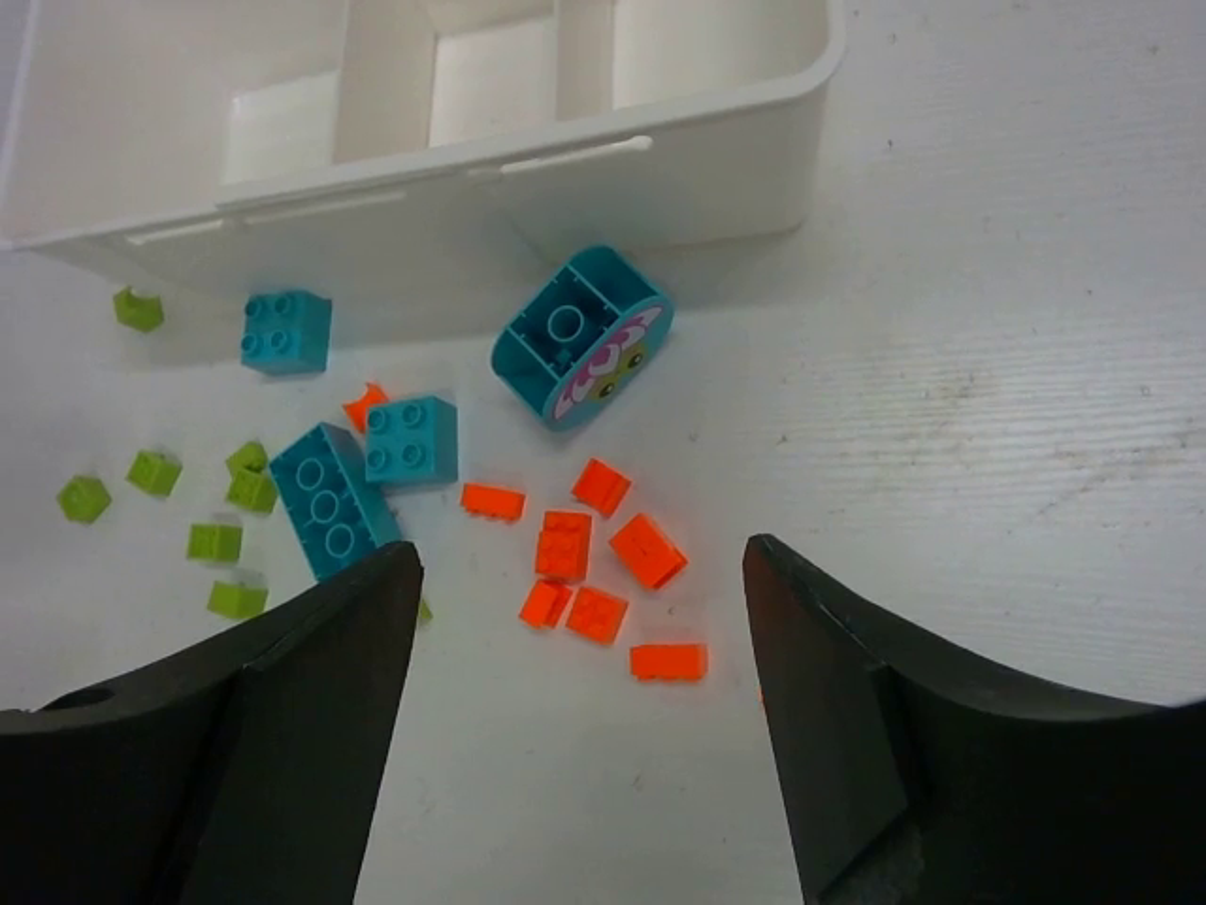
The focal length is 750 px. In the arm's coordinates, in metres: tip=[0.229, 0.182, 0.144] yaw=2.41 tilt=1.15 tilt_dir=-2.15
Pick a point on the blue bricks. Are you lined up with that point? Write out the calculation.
Blue bricks: at (330, 500)
Where the gripper would land if it went straight down: (709, 594)
Error right in the picture ≈ -0.149 m
Error up in the picture ≈ 0.041 m
Picture right, in the arm's axes = (cos(yaw), sin(yaw)) = (cos(2.41), sin(2.41)) = (-0.744, 0.668)
Picture up, in the arm's axes = (-sin(yaw), cos(yaw)) = (-0.668, -0.744)
Move = error right * picture right + error up * picture up = -0.149 * (-0.744, 0.668) + 0.041 * (-0.668, -0.744) = (0.083, -0.130) m
Target = tip + move = (0.229, 0.182) + (0.083, -0.130) = (0.312, 0.052) m
Distance to move = sqrt(0.083^2 + (-0.130)^2) = 0.154 m
Lined up (within 0.02 m)? 0.154 >= 0.02, so no
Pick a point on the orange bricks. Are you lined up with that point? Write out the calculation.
Orange bricks: at (579, 555)
Where the gripper would land if it went straight down: (709, 594)
Error right in the picture ≈ -0.045 m
Error up in the picture ≈ 0.014 m
Picture right, in the arm's axes = (cos(yaw), sin(yaw)) = (cos(2.41), sin(2.41)) = (-0.744, 0.668)
Picture up, in the arm's axes = (-sin(yaw), cos(yaw)) = (-0.668, -0.744)
Move = error right * picture right + error up * picture up = -0.045 * (-0.744, 0.668) + 0.014 * (-0.668, -0.744) = (0.024, -0.040) m
Target = tip + move = (0.229, 0.182) + (0.024, -0.040) = (0.253, 0.142) m
Distance to move = sqrt(0.024^2 + (-0.040)^2) = 0.047 m
Lined up (within 0.02 m)? 0.047 >= 0.02, so no
